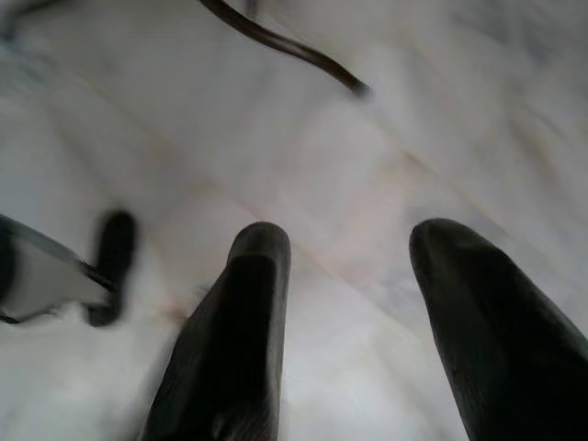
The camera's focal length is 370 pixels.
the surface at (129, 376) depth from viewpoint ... 610 millimetres
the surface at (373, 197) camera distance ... 640 millimetres
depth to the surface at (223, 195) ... 640 millimetres
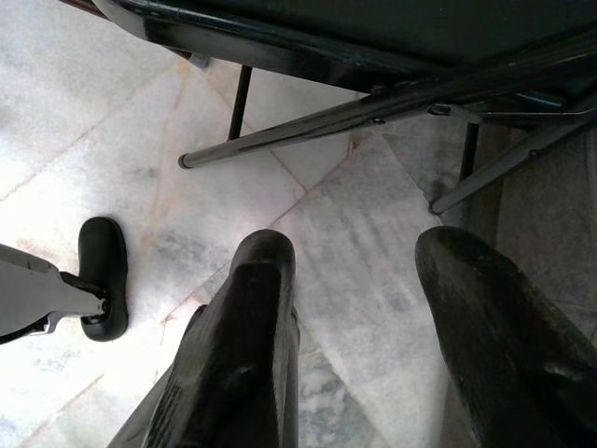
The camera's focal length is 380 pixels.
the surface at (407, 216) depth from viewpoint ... 669 millimetres
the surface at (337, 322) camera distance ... 657 millimetres
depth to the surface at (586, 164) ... 316 millimetres
